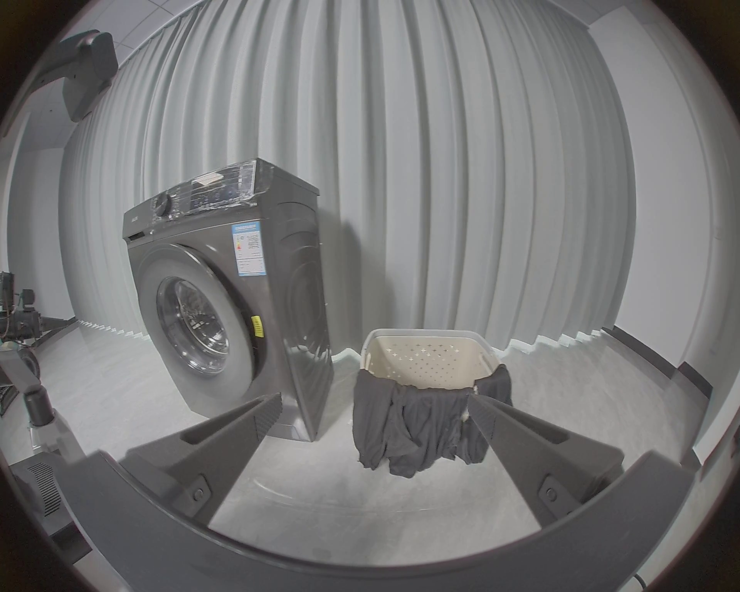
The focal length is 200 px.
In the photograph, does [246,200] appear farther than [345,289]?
No

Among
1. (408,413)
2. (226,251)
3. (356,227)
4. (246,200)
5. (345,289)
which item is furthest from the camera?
(345,289)

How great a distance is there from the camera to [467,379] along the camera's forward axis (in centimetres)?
65.5

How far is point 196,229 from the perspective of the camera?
0.35 metres

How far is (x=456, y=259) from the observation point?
0.90m

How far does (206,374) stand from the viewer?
49.7 centimetres

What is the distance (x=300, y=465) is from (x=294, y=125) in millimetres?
1387

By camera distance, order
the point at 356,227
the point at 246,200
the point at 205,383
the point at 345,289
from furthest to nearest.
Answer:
the point at 345,289, the point at 356,227, the point at 205,383, the point at 246,200

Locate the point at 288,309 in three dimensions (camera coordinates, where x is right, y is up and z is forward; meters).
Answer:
(-0.204, -0.033, 0.478)

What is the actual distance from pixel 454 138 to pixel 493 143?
0.20 m

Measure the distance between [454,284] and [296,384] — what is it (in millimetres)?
808

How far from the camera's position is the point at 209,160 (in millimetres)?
731

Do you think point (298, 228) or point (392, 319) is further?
point (392, 319)

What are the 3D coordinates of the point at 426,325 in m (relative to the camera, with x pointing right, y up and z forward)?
(0.301, -0.161, 1.071)

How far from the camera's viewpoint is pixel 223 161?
0.78 metres

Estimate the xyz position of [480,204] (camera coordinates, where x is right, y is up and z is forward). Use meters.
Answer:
(0.525, 0.436, 0.838)

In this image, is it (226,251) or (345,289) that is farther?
(345,289)

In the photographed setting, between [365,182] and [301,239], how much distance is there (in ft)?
1.42

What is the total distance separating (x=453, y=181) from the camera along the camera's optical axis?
0.78 m

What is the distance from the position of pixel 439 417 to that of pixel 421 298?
630 mm

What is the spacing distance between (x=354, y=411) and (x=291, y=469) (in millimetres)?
321

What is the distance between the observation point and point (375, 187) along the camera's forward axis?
2.709 feet

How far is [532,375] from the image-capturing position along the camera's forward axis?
841 millimetres
